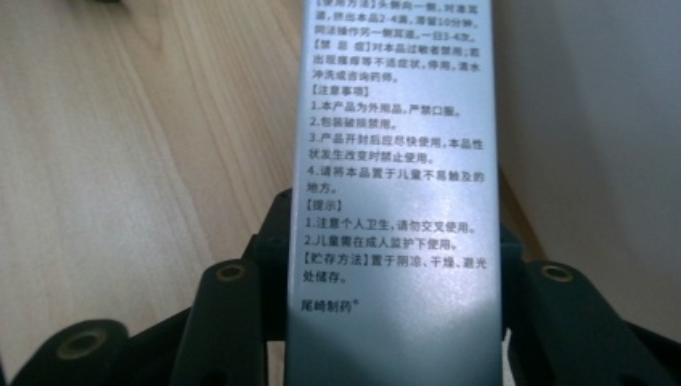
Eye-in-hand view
Q: What is the depth value of the point at 297,246?
a: 27.8 centimetres
b: 6.7 centimetres
c: 13.7 centimetres
A: b
Q: Can you measure the point at 297,246 to the point at 297,324?
a: 10.5 centimetres
b: 2.8 centimetres
c: 1.4 centimetres
d: 5.4 centimetres
A: c
Q: Tell me if the point at 114,143 is nearer to the camera than 30 centimetres.
a: No
b: Yes
A: b
